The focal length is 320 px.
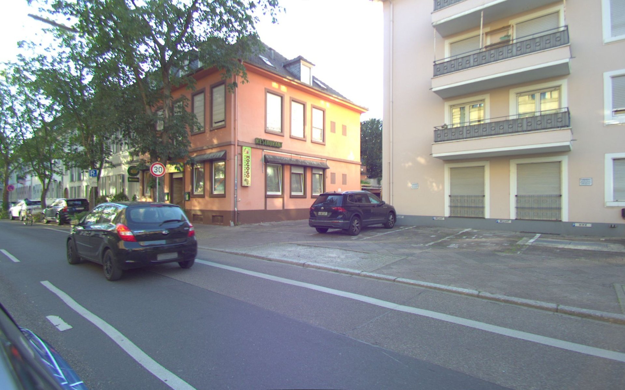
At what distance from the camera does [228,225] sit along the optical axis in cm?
1647

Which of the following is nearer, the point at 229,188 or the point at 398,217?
the point at 398,217

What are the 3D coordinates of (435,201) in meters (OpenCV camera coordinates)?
(5.66, 0.35, 14.40)

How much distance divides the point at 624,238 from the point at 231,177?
1536cm

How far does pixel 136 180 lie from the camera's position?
23583mm

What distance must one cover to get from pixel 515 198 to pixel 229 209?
12565 mm

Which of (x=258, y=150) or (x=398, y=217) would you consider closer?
(x=398, y=217)

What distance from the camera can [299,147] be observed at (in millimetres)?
20390

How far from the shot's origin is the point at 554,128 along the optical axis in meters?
10.7

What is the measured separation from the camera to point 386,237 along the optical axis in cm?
1184

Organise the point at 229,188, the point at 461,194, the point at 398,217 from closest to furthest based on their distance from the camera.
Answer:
the point at 461,194, the point at 398,217, the point at 229,188

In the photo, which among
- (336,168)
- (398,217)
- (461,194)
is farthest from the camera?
(336,168)

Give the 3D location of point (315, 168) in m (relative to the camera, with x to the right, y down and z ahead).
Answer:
(0.53, -1.64, 21.36)

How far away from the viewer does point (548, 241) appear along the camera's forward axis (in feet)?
31.6

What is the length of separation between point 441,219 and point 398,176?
9.13 feet

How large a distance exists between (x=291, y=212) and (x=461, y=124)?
33.8 feet

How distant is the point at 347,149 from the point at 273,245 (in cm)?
1522

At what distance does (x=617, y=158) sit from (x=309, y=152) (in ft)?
47.8

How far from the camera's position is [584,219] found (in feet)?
36.4

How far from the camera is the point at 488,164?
13069mm

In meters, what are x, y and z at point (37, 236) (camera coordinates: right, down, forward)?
(-11.94, 1.83, 14.34)

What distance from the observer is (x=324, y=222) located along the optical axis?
1200cm

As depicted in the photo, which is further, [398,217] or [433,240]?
[398,217]
